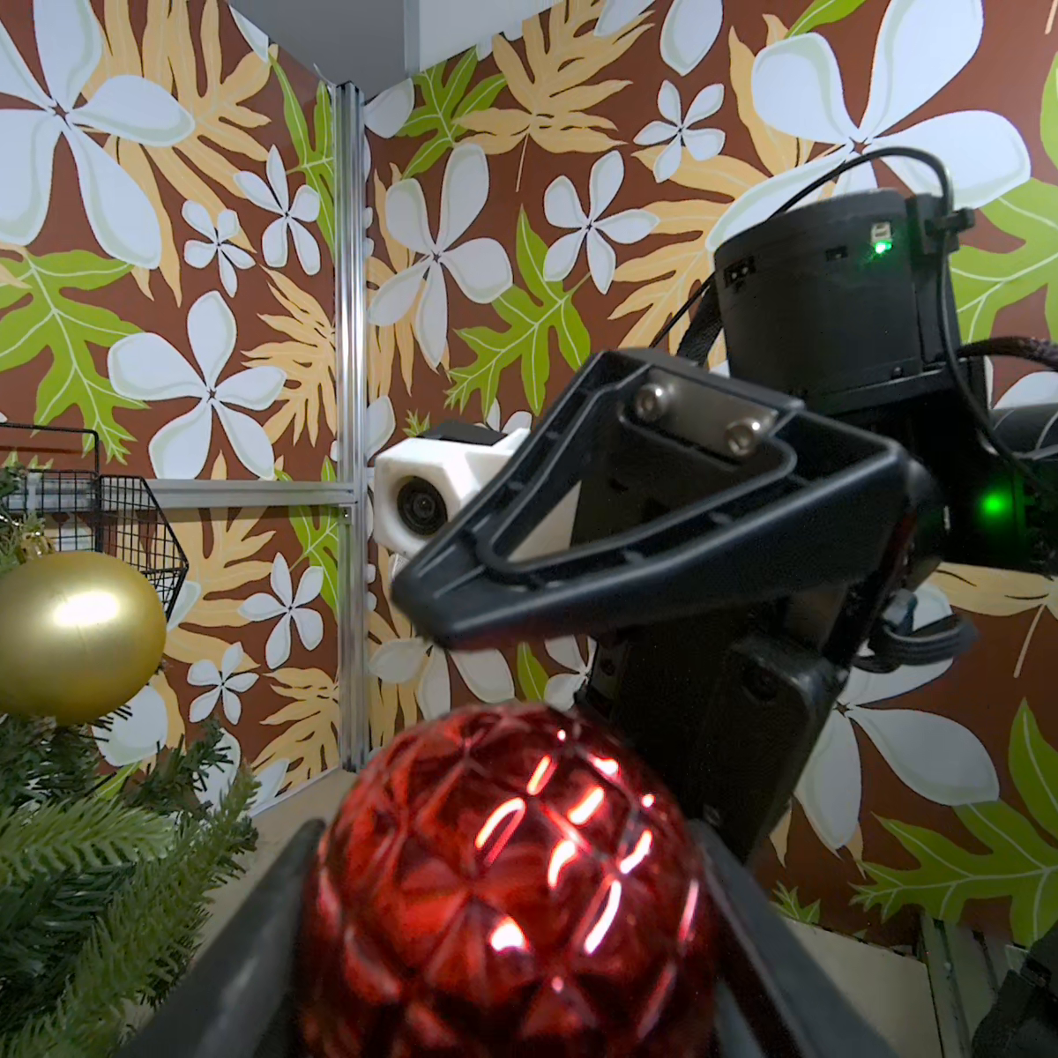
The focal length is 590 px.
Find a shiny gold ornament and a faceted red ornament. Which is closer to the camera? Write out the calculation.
Shiny gold ornament: pixel (70, 619), depth ≈ 19.6 cm
Faceted red ornament: pixel (504, 916), depth ≈ 6.2 cm
Comparison: 6.2 < 19.6
Answer: faceted red ornament
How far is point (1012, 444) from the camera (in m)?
0.187
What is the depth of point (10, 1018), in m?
0.217
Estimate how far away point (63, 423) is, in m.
0.578
